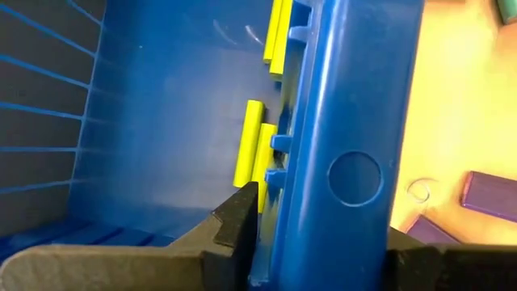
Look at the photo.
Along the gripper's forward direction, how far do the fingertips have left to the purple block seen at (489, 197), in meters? 0.047 m
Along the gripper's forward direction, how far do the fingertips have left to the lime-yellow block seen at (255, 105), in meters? 0.080 m
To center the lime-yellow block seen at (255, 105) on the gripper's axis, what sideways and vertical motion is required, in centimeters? 1.4 cm to the left; 2.2 cm up
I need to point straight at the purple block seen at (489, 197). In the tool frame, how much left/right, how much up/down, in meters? 0.134 m to the right; 0.030 m down
